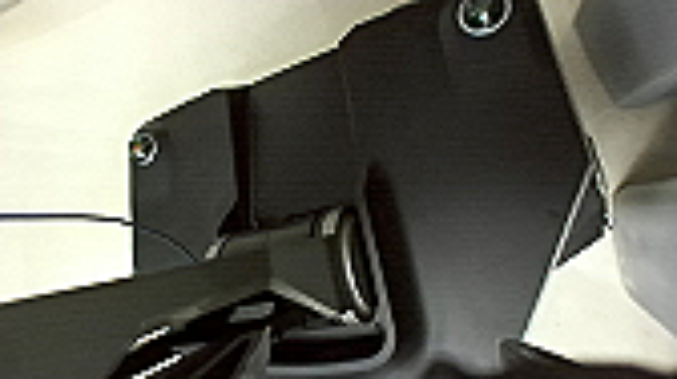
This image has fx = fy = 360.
Could you work out the distance between the point at (x=118, y=328) and the point at (x=598, y=78), in mm? No need to be exact.
718 mm

What's the distance to the point at (x=404, y=296) from the camera position, in mm? No need to be exact.
398 mm

the depth at the point at (x=340, y=203), in mm? No need to be exact.
470 mm

How much distance separates the camera from the point at (x=598, y=78), in mm? No need to be exact.
591 mm

What's the camera's distance to the point at (x=276, y=215), in mm? No need to be exact.
521 mm

